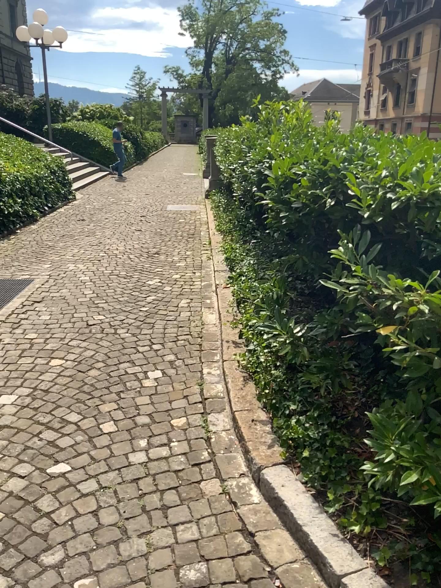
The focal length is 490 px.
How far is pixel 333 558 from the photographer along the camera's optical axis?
5.57 feet

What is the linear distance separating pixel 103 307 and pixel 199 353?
1.21 metres

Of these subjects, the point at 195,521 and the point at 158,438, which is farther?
the point at 158,438

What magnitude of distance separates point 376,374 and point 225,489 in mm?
1054

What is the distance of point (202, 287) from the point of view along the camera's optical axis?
472 centimetres

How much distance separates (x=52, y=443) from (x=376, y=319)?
1.69 meters

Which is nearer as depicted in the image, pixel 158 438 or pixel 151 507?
pixel 151 507

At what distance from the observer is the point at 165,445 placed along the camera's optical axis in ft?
7.99

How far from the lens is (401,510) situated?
5.87ft

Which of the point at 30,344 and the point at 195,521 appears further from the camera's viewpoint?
the point at 30,344

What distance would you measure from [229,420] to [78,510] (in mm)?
892

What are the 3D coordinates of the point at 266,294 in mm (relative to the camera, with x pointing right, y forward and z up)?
(259, 2695, -36)

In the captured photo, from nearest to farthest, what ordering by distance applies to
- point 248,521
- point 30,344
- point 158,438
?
point 248,521
point 158,438
point 30,344

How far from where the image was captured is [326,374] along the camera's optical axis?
7.70 ft

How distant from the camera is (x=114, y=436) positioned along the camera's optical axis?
2.51m

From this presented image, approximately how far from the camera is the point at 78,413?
8.89 ft

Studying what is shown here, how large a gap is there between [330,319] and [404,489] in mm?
954

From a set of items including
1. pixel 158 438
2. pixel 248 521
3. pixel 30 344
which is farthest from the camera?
pixel 30 344

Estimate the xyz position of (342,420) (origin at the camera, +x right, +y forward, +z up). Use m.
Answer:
(0.58, 2.32, -0.63)

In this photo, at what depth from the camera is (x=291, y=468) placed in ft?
6.98

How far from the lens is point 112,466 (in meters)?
2.29

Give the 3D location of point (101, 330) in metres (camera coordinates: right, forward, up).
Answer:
(-0.92, 3.80, -0.34)

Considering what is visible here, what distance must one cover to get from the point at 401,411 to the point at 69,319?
9.97 ft
